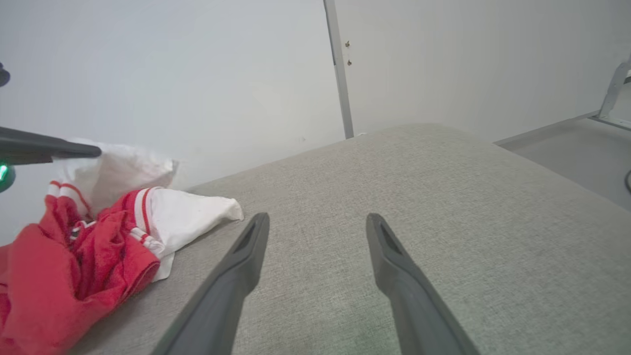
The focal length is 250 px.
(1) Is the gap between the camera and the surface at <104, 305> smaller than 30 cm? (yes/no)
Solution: Yes.
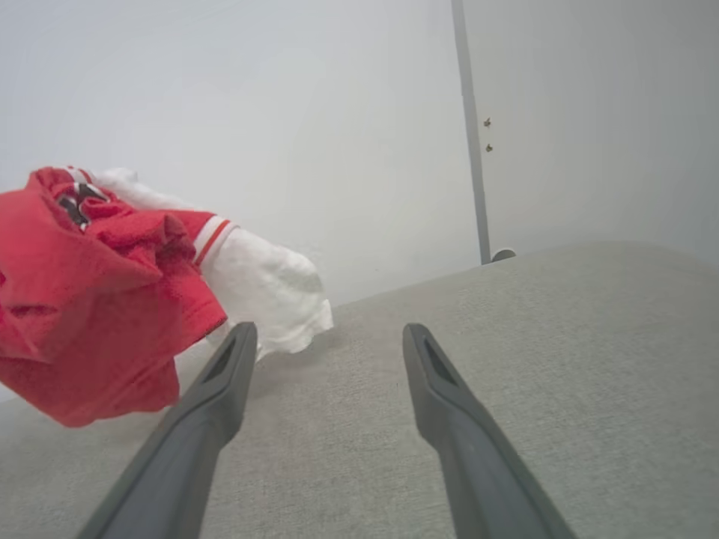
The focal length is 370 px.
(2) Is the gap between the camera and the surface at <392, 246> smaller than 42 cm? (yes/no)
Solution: No.
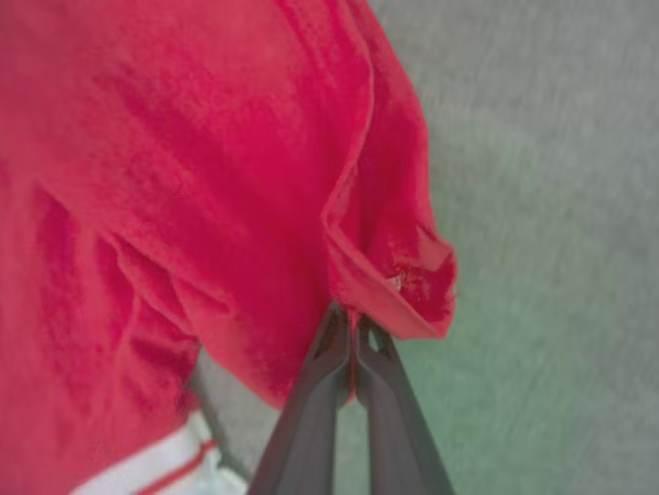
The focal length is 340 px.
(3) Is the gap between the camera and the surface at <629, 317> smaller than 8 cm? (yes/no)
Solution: No.
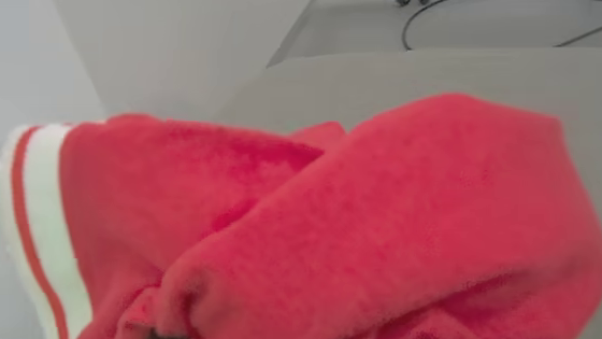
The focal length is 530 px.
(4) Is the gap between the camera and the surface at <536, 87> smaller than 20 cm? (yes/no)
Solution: No.
